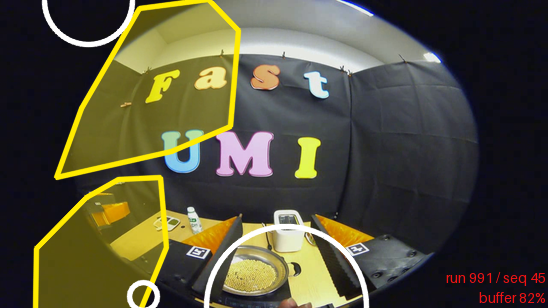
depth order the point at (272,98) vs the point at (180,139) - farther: the point at (272,98)
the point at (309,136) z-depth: 92.4 centimeters
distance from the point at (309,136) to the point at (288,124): 17.8 centimeters
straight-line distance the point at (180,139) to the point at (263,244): 82.4 centimeters
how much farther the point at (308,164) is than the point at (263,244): 38.7 centimeters
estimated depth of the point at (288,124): 89.0 centimeters
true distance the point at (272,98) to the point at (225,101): 31.3 centimeters
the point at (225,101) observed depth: 80.8 centimeters
